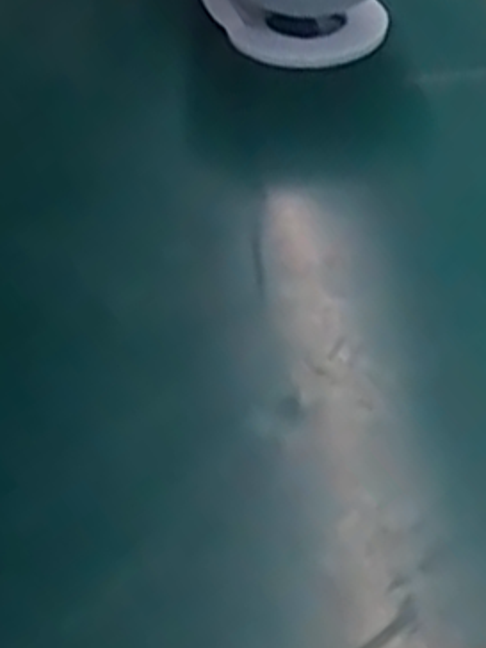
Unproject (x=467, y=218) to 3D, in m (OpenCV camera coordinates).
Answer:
(0.105, -0.050, 0.506)

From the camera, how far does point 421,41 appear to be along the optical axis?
24.46 inches

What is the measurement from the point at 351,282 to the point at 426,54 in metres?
0.198

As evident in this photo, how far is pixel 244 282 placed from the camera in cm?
47.0

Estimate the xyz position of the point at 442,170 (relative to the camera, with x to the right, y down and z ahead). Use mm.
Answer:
(98, -76, 533)

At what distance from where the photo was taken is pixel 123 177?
20.10 inches

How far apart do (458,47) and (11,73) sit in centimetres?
24.7

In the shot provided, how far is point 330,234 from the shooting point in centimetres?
49.8

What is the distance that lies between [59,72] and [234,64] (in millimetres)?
98

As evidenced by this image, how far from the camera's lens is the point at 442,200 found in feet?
1.688

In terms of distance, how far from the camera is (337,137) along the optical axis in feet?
1.822

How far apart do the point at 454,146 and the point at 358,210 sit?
7.2cm

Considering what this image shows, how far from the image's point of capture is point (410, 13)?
2.119 feet

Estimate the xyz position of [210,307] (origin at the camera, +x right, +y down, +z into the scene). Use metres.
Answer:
(-0.013, -0.007, 0.458)

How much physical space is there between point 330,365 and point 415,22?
0.930ft

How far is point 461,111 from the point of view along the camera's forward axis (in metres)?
0.568

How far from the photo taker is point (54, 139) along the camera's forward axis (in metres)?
0.525
